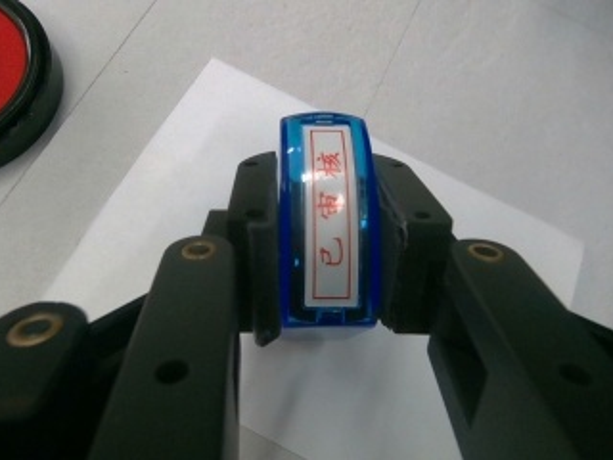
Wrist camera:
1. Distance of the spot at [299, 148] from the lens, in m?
0.101 meters
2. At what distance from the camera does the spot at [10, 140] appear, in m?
0.123 meters
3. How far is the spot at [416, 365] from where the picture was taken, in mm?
130 millimeters
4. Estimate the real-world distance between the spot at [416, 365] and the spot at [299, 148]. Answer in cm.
7.7 centimeters
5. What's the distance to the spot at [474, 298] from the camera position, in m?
0.069 meters
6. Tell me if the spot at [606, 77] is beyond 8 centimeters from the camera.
Yep
